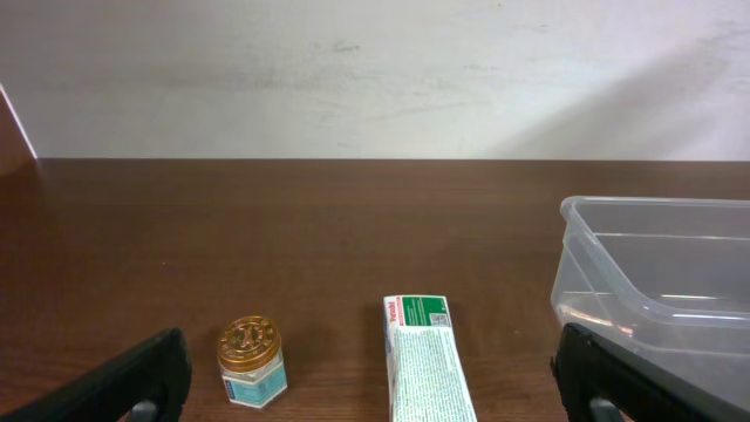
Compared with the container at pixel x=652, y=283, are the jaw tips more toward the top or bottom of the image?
bottom

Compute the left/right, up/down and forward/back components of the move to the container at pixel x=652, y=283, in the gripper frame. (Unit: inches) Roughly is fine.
10 in to the right, then 5 in down, then 8 in forward

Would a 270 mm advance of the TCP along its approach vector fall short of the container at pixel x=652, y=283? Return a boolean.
false

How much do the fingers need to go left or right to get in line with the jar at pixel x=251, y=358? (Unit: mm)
77 mm to the left

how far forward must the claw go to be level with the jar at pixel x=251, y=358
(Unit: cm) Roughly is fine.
around 10 cm

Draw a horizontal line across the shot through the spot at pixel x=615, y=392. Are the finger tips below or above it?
above

